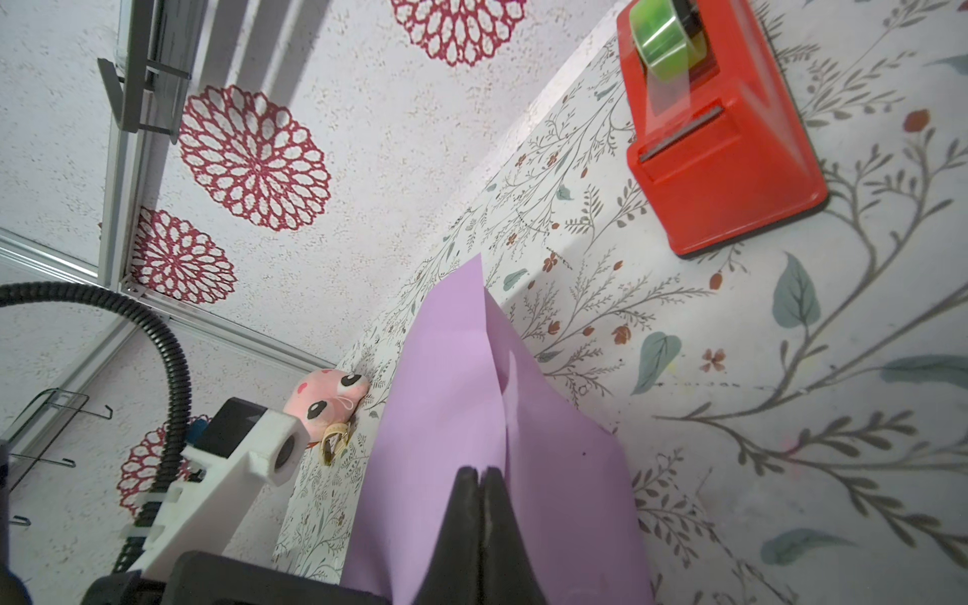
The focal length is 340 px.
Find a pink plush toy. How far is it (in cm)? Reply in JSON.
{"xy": [324, 400], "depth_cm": 47.3}
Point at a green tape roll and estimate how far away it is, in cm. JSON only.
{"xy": [670, 51], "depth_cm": 16.8}
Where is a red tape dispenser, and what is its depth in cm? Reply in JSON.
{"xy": [724, 167], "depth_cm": 13.7}
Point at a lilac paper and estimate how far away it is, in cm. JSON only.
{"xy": [451, 425], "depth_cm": 14.0}
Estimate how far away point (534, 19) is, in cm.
41.0
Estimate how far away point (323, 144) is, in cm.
49.6
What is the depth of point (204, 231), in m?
0.583
